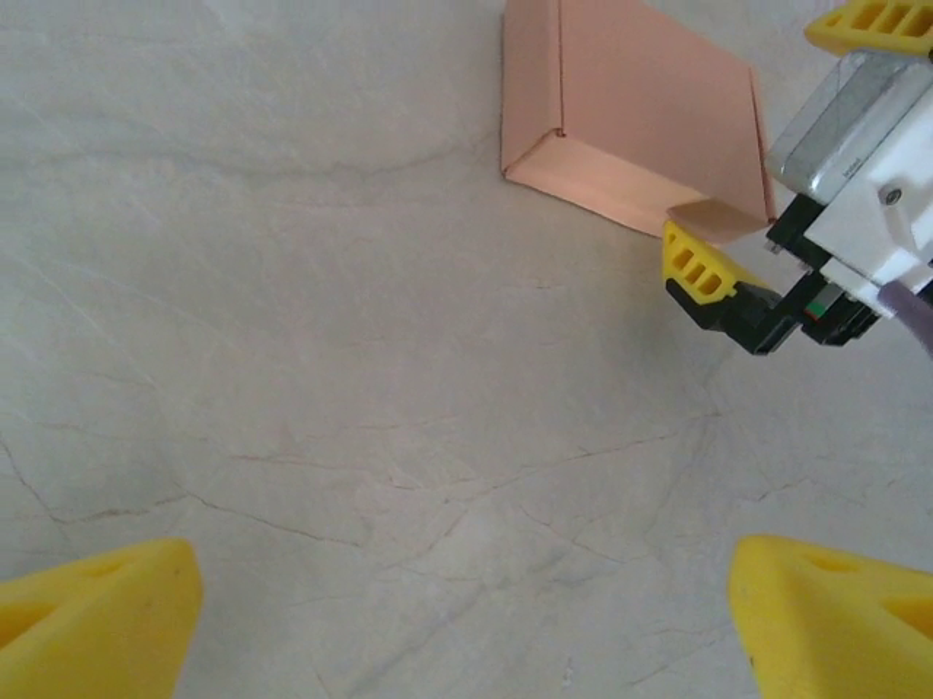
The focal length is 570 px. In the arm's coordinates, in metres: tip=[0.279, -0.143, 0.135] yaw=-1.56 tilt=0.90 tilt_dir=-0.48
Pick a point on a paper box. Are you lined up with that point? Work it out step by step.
Paper box: pixel (633, 117)
Spot straight below the gripper: (281, 550)
Error right in the picture ≈ 0.131 m
Error up in the picture ≈ 0.188 m
Picture right, in the arm's axes = (cos(yaw), sin(yaw)) = (cos(-1.56), sin(-1.56)) = (0.011, -1.000)
Picture up, in the arm's axes = (-sin(yaw), cos(yaw)) = (1.000, 0.011)
Move = error right * picture right + error up * picture up = 0.131 * (0.011, -1.000) + 0.188 * (1.000, 0.011) = (0.189, -0.129) m
Target = tip + move = (0.279, -0.143) + (0.189, -0.129) = (0.468, -0.272) m
Distance to move = sqrt(0.189^2 + (-0.129)^2) = 0.229 m
Lined up (within 0.02 m)? 0.229 >= 0.02, so no
